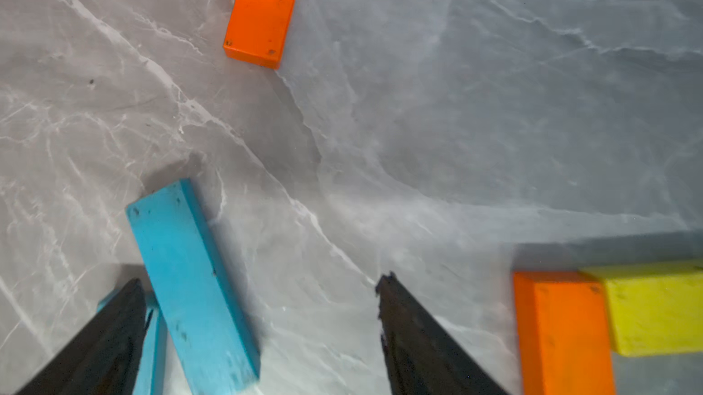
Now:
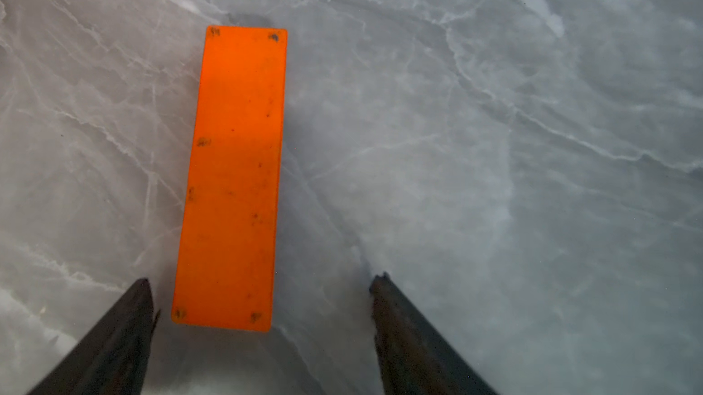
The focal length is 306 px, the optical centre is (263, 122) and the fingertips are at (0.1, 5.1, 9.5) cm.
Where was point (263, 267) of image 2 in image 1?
[281, 27]
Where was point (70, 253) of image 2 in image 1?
[158, 16]
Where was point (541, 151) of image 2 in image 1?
[470, 6]
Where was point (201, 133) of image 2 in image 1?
out of view
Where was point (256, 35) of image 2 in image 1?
out of view
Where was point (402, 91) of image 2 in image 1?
out of view
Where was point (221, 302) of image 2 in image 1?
[253, 38]
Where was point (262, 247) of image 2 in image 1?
[282, 16]
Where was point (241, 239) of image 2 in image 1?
[270, 10]
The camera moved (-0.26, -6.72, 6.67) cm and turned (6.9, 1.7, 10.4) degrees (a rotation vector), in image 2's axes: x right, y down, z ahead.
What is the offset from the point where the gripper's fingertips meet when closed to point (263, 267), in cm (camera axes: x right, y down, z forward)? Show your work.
Same point in image 1: (281, 27)
Lens distortion: small, but non-square pixels can throw off triangulation
Depth ≈ 8.9 cm
Right of the camera ≈ 0.0 cm
Down from the camera ≈ 4.0 cm
Offset = (right, down, depth) − fingertips = (0.0, 4.0, 8.9) − (0.1, 5.1, 9.5) = (-0.1, -1.1, -0.6) cm
If I closed now, would that point be between the fingertips? maybe
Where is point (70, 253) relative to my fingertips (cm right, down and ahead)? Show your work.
Same point in image 1: (158, 16)
Lens distortion: small, but non-square pixels can throw off triangulation
Depth ≈ 11.0 cm
Right of the camera ≈ -7.0 cm
Down from the camera ≈ 4.4 cm
Offset = (right, down, depth) − fingertips = (-7.0, 4.4, 11.0) − (0.1, 5.1, 9.5) = (-7.1, -0.7, 1.5) cm
If I closed now, would that point be between the fingertips? no
